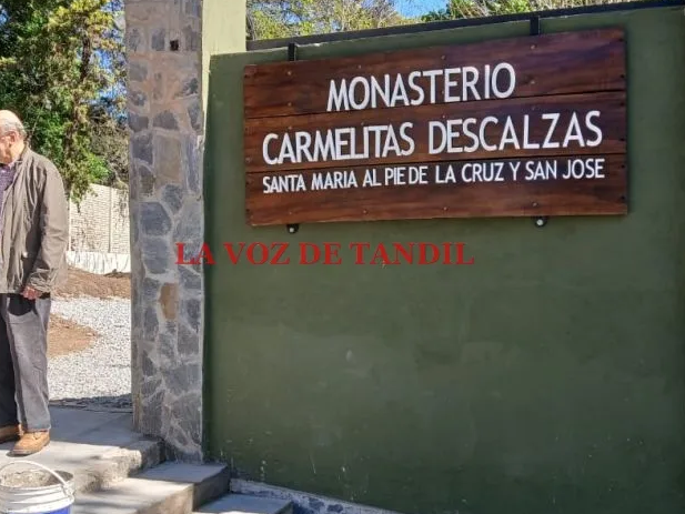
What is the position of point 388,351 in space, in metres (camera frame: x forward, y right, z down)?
(4.49, 0.25, 0.52)

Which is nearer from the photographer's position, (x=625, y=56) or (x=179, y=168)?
(x=625, y=56)

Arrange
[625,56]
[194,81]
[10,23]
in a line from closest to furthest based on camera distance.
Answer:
[625,56]
[194,81]
[10,23]

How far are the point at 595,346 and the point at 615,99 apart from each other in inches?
48.5

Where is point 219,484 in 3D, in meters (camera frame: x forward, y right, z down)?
(4.64, -0.70, 1.30)

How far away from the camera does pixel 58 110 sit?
17635 mm

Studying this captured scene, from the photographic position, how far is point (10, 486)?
125 inches

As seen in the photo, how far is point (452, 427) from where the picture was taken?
438cm

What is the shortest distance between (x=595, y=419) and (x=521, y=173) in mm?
1291

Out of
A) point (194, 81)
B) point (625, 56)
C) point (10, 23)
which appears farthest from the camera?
point (10, 23)

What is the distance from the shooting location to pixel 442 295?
4.39m

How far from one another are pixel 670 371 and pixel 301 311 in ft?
6.43

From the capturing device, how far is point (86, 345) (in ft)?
35.3

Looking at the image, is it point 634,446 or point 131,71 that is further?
point 131,71

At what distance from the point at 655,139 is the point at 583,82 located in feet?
1.47

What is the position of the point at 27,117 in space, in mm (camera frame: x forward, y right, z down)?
(17635, -6879, -3052)

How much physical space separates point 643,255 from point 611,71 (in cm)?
92

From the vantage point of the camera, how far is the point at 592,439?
163 inches

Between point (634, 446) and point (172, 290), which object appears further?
point (172, 290)

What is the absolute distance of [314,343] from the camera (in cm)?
464

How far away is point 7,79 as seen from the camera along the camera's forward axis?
702 inches

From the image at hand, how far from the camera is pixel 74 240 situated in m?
17.8

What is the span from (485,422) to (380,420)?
1.91ft
